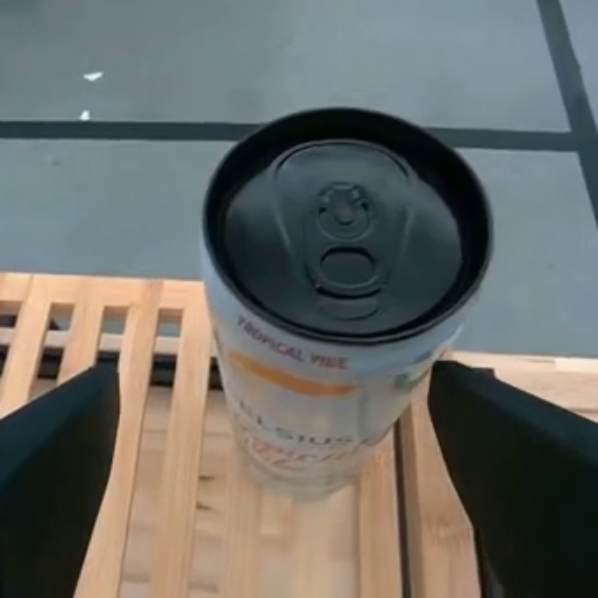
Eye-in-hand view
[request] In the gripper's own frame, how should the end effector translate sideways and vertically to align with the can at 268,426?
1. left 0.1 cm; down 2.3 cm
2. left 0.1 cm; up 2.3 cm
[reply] 1.
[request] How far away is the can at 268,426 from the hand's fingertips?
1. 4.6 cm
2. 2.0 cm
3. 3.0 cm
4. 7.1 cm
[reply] 3.
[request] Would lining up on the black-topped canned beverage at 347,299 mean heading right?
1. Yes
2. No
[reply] 1.
